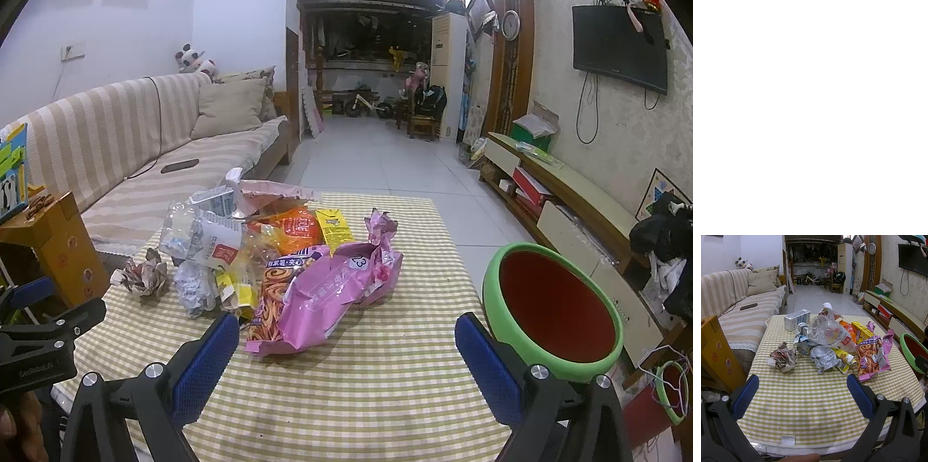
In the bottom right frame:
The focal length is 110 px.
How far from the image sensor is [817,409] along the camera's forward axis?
19.2 cm

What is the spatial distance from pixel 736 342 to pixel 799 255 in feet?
14.64

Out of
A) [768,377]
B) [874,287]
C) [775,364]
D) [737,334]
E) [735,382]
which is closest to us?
[775,364]

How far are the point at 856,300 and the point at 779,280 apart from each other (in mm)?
1754

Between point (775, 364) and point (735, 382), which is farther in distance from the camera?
point (735, 382)

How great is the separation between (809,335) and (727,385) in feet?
0.97

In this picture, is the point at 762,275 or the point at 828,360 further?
the point at 762,275

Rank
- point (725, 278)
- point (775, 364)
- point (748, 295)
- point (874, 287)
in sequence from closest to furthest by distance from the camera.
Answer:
point (775, 364) < point (725, 278) < point (748, 295) < point (874, 287)

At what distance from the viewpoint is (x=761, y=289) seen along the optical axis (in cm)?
118.9

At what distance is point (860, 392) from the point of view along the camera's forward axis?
8.3cm

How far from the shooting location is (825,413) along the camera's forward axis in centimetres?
18.8

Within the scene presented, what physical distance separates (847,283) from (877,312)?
177.4cm

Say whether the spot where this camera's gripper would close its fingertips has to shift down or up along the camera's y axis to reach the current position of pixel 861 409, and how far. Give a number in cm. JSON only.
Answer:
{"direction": "down", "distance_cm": 2.3}

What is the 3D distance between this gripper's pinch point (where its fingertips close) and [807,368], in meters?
0.14

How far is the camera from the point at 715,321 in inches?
7.52

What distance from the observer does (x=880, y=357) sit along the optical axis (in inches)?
8.32

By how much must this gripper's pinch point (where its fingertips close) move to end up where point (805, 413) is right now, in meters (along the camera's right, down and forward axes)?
(-0.001, 0.099, 0.053)

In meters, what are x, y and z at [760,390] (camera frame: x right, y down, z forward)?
(-0.119, 0.096, 0.208)

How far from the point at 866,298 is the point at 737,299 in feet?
6.99

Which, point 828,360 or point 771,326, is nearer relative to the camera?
point 828,360

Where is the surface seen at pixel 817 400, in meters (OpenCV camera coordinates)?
(0.008, 0.108, 0.209)

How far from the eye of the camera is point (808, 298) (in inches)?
90.13

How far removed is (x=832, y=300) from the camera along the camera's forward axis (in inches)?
87.44

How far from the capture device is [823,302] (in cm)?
208.0

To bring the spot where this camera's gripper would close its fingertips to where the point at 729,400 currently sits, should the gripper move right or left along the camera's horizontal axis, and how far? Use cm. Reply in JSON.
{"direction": "left", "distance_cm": 4.8}

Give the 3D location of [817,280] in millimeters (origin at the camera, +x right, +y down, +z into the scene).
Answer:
(176, -2792, 3814)

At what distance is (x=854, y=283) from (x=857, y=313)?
5.345 feet
